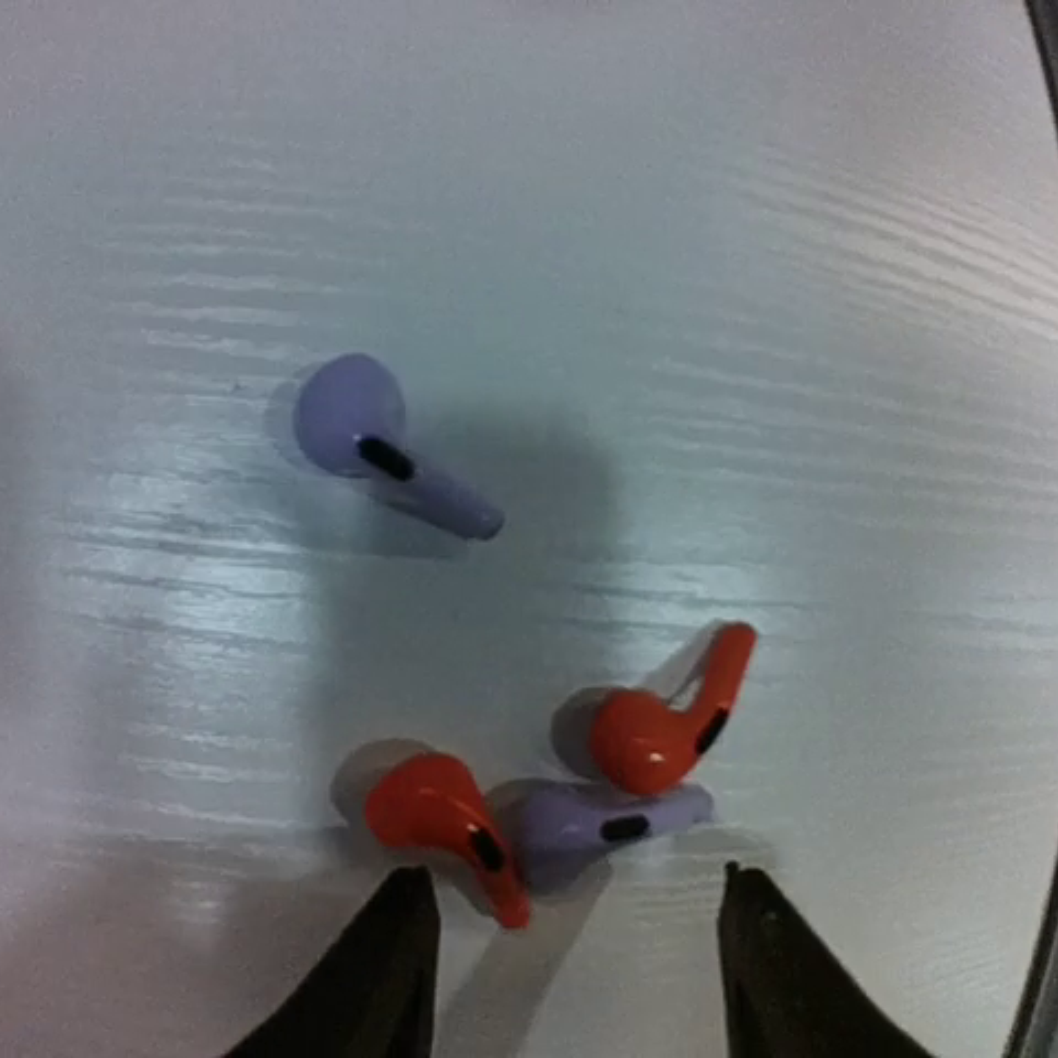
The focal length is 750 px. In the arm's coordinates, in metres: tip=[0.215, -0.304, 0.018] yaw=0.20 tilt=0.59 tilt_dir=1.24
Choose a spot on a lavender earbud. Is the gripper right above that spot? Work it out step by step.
Lavender earbud: at (594, 823)
Going straight down, the gripper lands at: (557, 882)
Offset right in the image ~ 0.004 m
Offset up in the image ~ 0.010 m
Image right, in the arm's axes = (cos(yaw), sin(yaw)) = (cos(0.20), sin(0.20)) = (0.980, 0.199)
Image up, in the arm's axes = (-sin(yaw), cos(yaw)) = (-0.199, 0.980)
Move = offset right * image right + offset up * image up = 0.004 * (0.980, 0.199) + 0.010 * (-0.199, 0.980) = (0.002, 0.011) m
New position = tip + move = (0.215, -0.304) + (0.002, 0.011) = (0.217, -0.293) m
Distance to move = sqrt(0.002**2 + 0.011**2) = 0.011 m
Lined up (within 0.02 m)? 0.011 < 0.02, so yes
